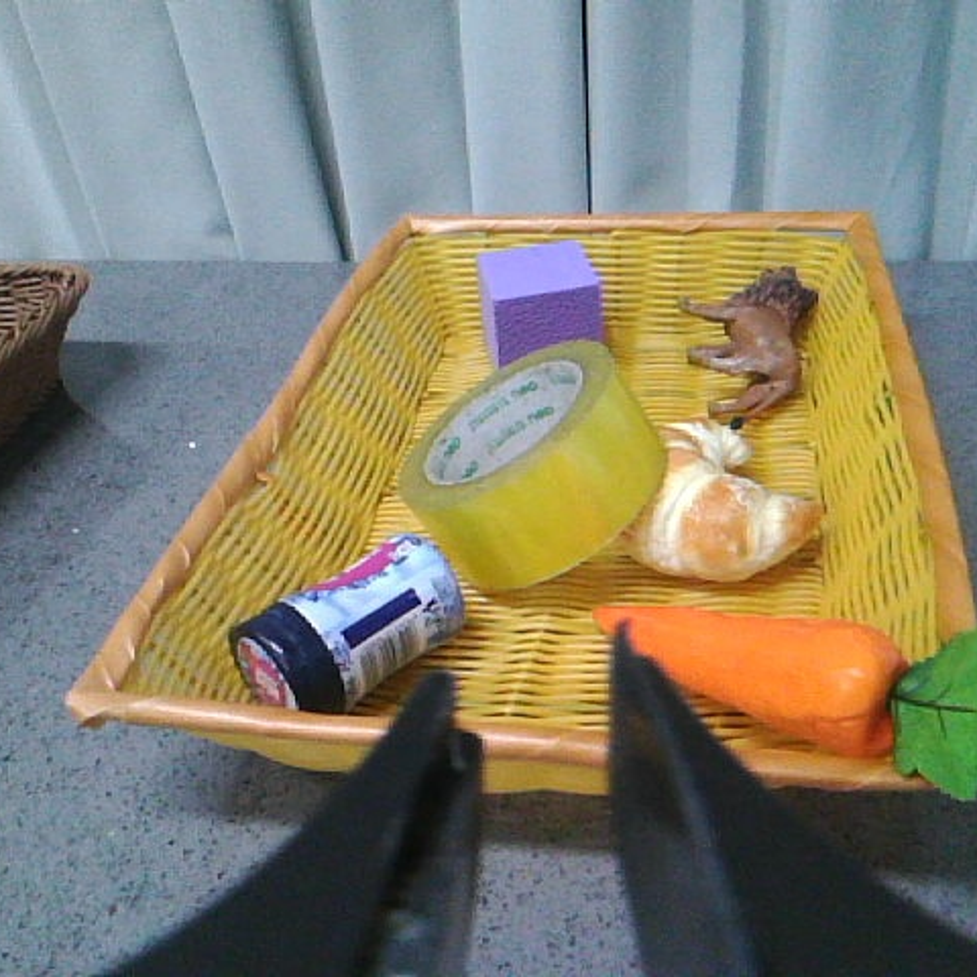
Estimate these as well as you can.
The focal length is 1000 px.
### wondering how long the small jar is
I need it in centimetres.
8.6 cm.

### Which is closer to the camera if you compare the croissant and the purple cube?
The croissant.

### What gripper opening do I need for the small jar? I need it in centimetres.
4.3 cm.

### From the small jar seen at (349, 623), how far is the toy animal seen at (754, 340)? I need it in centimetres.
28.5 cm.

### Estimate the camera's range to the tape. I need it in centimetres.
39.2 cm.

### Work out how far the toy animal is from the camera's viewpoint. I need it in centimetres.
54.1 cm.

